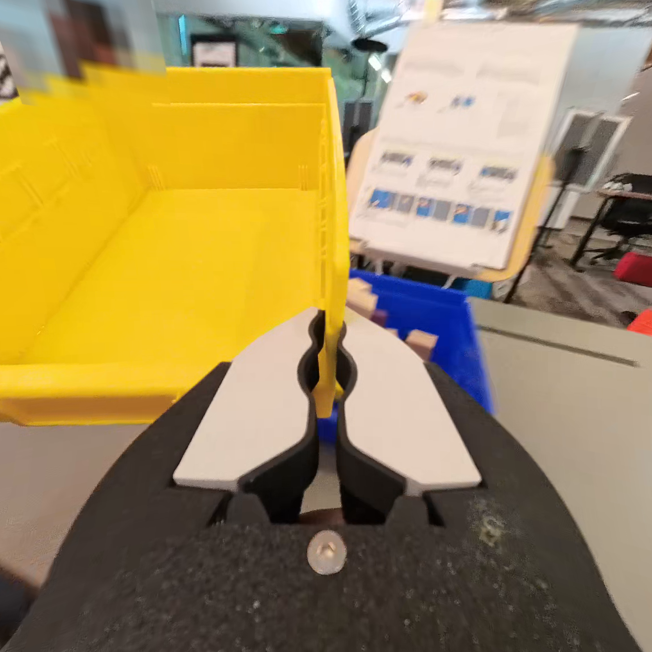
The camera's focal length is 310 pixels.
farther from camera: pixel (444, 152) than pixel (104, 269)? (yes/no)
Answer: yes
How far does the camera sit from pixel (427, 59)?
Answer: 59.8 cm
Is pixel (287, 412) less than 10 cm away from where the picture was taken? (yes/no)
Answer: yes
distance camera pixel (520, 383)
Answer: 47.2 cm
camera to pixel (597, 608) distance pls
Answer: 4.5 cm
Need depth of pixel (227, 605) from the camera.
Answer: 4.3 cm
